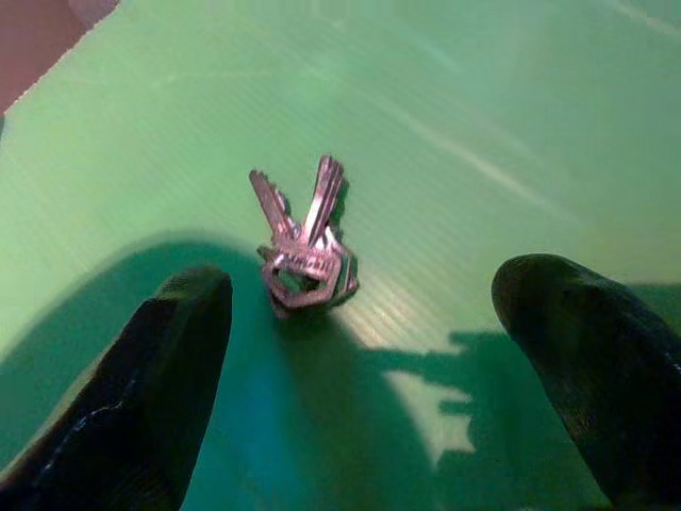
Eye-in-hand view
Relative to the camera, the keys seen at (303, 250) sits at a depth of 117 mm.
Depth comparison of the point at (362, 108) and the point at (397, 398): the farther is the point at (362, 108).
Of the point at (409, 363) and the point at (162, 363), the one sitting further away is the point at (409, 363).
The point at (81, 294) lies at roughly 133 mm from the camera.
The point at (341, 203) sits 124 mm from the camera.
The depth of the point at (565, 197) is 112 mm.
